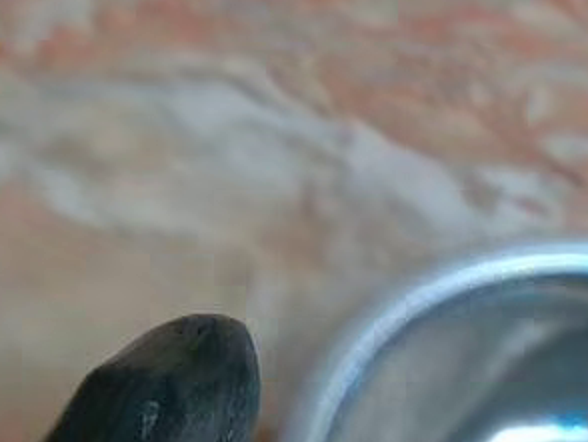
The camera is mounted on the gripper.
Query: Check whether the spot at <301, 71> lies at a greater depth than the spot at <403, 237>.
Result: Yes.
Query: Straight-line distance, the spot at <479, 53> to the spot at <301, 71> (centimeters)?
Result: Roughly 6.6 centimeters.
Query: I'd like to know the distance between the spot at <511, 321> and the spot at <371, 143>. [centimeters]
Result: Roughly 10.7 centimeters.
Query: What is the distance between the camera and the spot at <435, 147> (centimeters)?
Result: Roughly 25.8 centimeters.
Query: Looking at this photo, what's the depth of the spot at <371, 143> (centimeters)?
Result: Roughly 26.0 centimeters.
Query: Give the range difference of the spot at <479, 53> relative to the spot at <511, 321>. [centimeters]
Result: Roughly 13.0 centimeters.
